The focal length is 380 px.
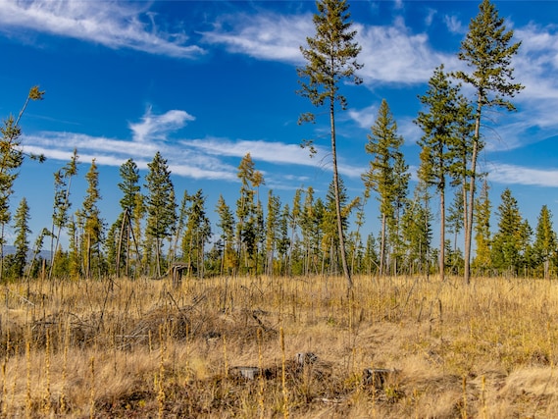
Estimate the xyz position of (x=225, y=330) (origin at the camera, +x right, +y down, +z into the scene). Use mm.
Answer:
(-1085, 2429, 7742)

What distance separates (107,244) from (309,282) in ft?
141

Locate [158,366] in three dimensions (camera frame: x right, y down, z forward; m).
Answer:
(-1.68, 2.19, 5.37)

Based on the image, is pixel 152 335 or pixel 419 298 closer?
pixel 152 335

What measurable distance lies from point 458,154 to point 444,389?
21.4m

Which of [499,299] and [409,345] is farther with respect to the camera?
[499,299]

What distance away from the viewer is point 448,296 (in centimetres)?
1157

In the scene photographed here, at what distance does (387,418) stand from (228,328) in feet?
14.6

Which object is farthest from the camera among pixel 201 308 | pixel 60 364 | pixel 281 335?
pixel 201 308

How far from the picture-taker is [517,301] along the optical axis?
1124cm

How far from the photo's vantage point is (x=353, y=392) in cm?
461

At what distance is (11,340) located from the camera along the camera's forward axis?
6987 millimetres

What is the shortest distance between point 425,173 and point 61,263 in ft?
135

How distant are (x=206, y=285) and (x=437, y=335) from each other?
23.6 feet

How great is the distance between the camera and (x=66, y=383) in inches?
181

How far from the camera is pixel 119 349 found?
6.34 meters

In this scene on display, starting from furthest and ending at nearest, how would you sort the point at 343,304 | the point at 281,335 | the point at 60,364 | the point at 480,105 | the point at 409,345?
1. the point at 480,105
2. the point at 343,304
3. the point at 409,345
4. the point at 60,364
5. the point at 281,335

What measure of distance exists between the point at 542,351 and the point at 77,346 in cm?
787

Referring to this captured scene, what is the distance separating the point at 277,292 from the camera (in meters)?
11.6

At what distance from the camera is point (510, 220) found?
159ft

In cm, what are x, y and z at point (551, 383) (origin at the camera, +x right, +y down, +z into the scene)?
(345, 220, 485)

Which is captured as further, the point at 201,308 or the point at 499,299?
the point at 499,299

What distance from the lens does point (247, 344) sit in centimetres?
712
